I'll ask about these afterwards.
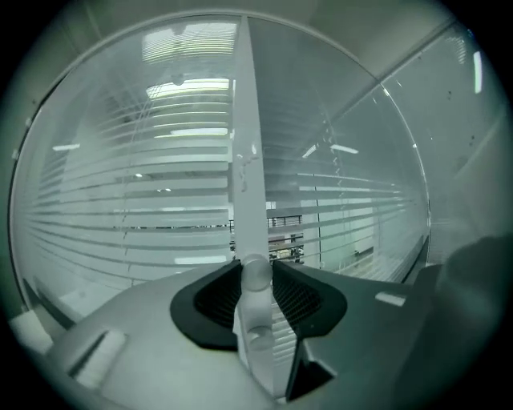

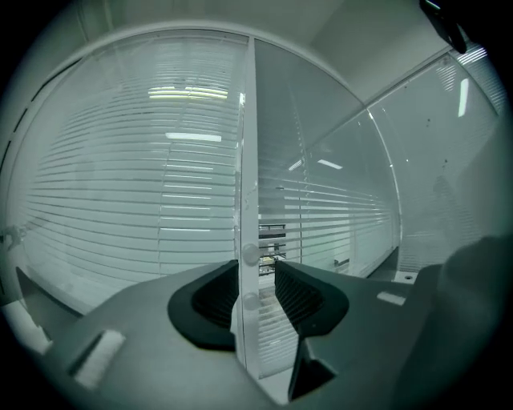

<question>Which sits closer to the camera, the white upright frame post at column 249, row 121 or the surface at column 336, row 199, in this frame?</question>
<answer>white upright frame post at column 249, row 121</answer>
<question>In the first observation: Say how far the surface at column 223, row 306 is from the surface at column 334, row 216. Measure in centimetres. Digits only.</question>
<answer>19.5</answer>
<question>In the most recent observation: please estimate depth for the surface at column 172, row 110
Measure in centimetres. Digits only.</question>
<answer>17.8</answer>
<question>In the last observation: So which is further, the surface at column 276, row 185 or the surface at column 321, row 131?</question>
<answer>surface at column 321, row 131</answer>
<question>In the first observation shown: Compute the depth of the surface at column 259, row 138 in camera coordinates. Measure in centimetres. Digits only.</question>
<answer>13.4</answer>
